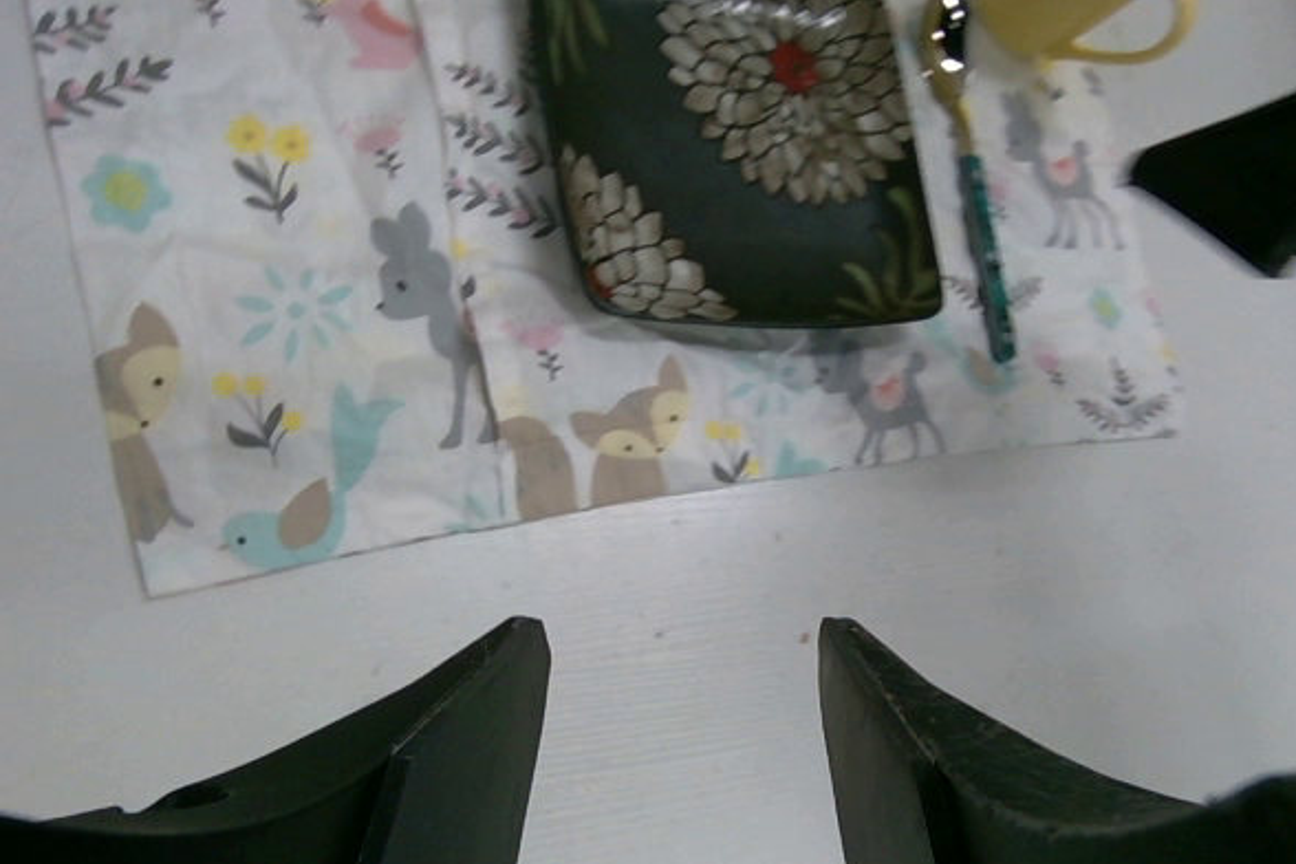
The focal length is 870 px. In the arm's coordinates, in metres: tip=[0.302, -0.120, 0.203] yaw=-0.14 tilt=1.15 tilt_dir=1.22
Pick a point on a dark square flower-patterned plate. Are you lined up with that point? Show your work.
Dark square flower-patterned plate: at (732, 131)
Where the gripper would land, going straight down: (473, 684)
Error right in the image ≈ 0.103 m
Error up in the image ≈ 0.256 m
Image right, in the arm's axes = (cos(yaw), sin(yaw)) = (cos(-0.14), sin(-0.14)) = (0.990, -0.140)
Image up, in the arm's axes = (-sin(yaw), cos(yaw)) = (0.140, 0.990)
Move = error right × image right + error up × image up = 0.103 × (0.990, -0.140) + 0.256 × (0.140, 0.990) = (0.138, 0.239) m
Target = tip + move = (0.302, -0.120) + (0.138, 0.239) = (0.440, 0.119) m
Distance to move = √(0.138² + 0.239²) = 0.276 m
Lined up (within 0.02 m)? 0.276 ≥ 0.02, so no
